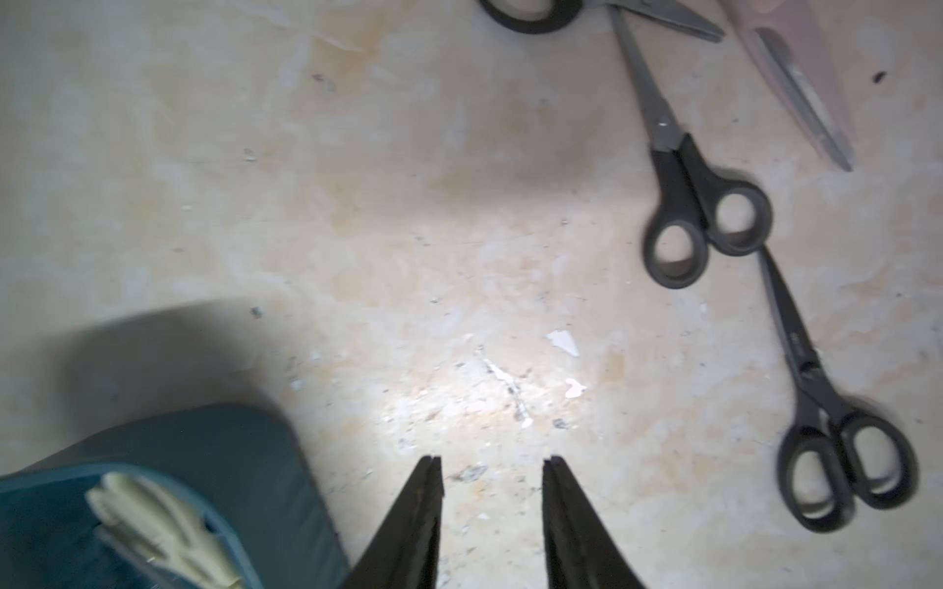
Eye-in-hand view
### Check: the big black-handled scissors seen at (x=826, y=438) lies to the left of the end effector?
no

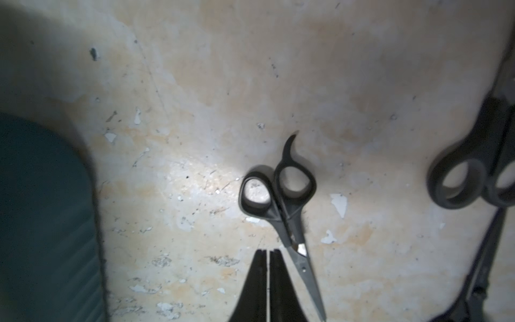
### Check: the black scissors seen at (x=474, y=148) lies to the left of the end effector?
no

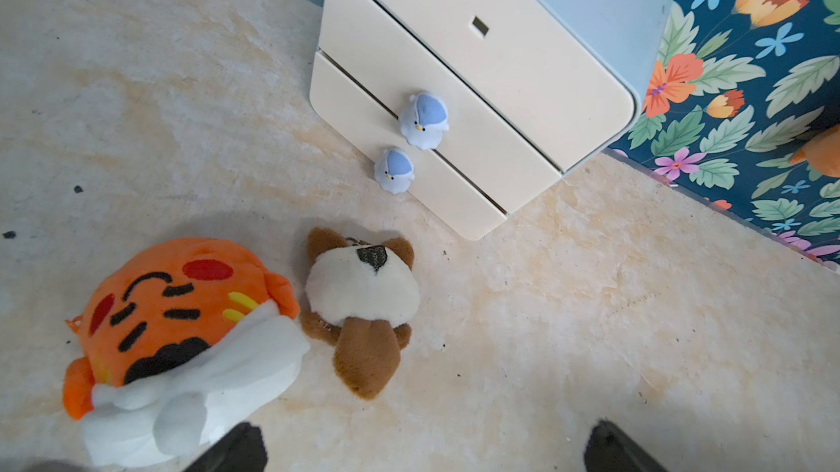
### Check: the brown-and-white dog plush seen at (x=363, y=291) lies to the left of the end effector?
yes

